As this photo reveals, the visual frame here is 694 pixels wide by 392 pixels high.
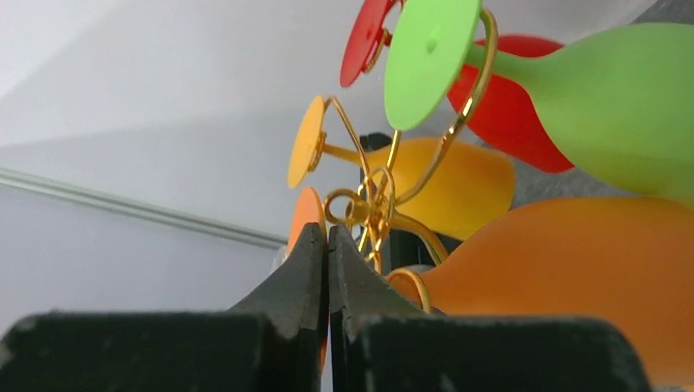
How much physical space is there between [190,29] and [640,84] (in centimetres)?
55.5

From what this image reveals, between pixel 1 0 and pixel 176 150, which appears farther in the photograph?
pixel 176 150

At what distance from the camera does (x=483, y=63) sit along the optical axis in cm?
15.8

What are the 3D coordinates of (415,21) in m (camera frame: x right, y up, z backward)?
(0.030, 0.077, -0.195)

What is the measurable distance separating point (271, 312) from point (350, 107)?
2.137ft

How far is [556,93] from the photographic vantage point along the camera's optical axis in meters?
0.201

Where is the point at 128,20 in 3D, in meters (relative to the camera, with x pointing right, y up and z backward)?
(-0.296, 0.237, -0.585)

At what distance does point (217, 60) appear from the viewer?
640 millimetres

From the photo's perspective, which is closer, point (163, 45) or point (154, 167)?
point (163, 45)

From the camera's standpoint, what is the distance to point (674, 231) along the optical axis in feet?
0.628

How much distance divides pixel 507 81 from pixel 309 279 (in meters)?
0.233

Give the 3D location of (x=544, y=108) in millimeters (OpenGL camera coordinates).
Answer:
(90, 40, -206)

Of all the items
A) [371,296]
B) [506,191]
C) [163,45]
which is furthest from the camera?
[163,45]

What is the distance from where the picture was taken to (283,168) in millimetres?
870

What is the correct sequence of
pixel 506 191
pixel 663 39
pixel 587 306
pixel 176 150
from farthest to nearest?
1. pixel 176 150
2. pixel 506 191
3. pixel 663 39
4. pixel 587 306

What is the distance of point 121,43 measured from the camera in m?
0.618

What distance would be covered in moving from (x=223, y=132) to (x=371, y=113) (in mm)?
266

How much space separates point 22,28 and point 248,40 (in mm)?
324

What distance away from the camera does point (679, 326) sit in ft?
0.594

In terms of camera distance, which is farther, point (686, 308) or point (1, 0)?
point (1, 0)

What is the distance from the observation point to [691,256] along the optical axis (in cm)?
18.6

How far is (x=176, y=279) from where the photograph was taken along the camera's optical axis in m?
1.004

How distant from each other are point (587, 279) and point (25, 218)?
1066 mm
